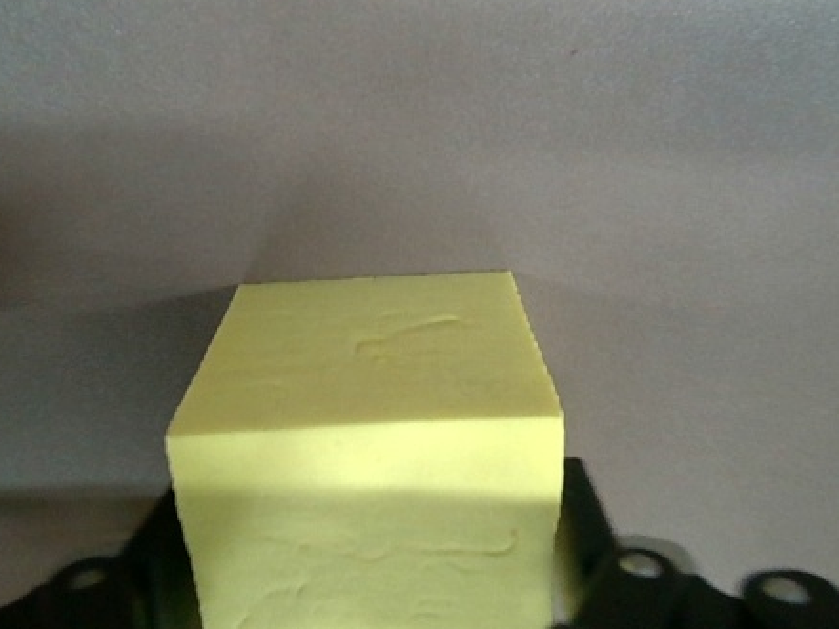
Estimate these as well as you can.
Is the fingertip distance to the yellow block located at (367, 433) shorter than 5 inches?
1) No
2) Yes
2
